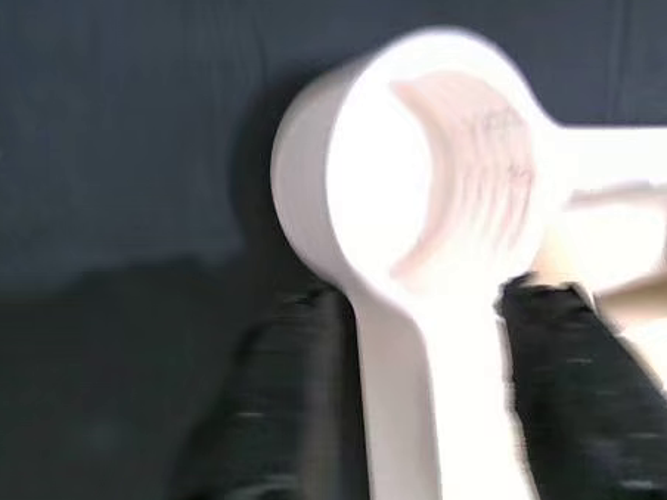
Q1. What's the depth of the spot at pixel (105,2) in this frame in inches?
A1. The depth is 5.0 inches.

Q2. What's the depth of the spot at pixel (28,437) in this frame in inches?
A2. The depth is 5.3 inches.

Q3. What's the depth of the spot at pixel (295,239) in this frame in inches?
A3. The depth is 5.5 inches.

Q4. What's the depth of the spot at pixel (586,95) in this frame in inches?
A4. The depth is 7.7 inches.

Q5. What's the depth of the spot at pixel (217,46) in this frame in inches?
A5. The depth is 5.5 inches.

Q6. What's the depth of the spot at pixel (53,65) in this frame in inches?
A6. The depth is 4.9 inches.

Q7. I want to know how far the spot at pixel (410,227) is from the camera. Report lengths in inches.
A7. 5.9 inches, roughly.

